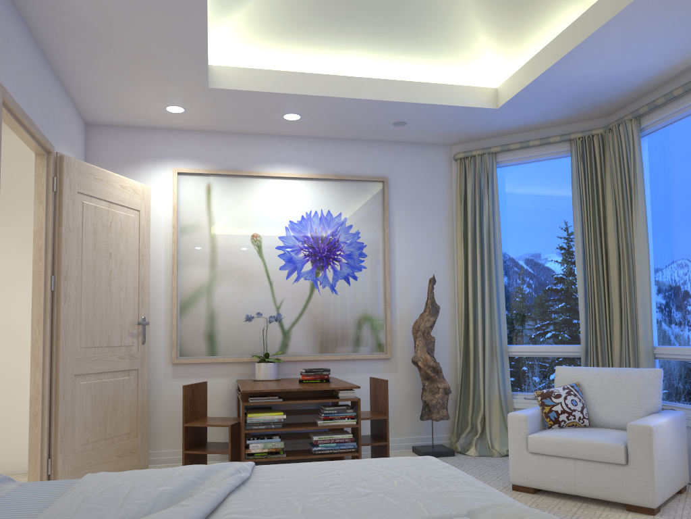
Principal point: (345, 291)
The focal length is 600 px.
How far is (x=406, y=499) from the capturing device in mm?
1489

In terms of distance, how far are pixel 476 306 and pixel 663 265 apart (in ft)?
4.55

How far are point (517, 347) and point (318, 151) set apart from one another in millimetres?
2202

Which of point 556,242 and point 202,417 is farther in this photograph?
point 556,242

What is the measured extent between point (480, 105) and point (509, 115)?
302 mm

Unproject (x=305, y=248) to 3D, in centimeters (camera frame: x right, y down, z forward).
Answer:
(-32, -34, 469)

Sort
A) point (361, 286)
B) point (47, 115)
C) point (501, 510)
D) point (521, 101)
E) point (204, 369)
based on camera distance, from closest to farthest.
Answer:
1. point (501, 510)
2. point (47, 115)
3. point (521, 101)
4. point (204, 369)
5. point (361, 286)

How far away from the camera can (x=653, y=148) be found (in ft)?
13.3

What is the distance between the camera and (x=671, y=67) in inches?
141

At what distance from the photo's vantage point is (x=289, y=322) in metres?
4.62

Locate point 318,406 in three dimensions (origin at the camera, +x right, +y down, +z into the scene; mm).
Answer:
(-212, 889, 4634)

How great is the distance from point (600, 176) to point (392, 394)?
89.1 inches

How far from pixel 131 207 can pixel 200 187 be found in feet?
1.98

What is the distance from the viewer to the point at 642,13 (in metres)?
2.97

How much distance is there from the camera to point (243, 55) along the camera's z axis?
154 inches

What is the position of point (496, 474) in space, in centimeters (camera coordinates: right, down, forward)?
(99, 120, 393)

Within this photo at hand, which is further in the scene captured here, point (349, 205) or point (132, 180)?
point (349, 205)

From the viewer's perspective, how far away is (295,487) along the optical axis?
1.61 meters

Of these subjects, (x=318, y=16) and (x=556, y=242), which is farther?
(x=556, y=242)

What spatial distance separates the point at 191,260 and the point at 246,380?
0.99m

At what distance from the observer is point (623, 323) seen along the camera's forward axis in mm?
4152

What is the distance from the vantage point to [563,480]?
3.30 meters

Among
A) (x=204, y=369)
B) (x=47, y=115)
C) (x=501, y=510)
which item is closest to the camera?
(x=501, y=510)
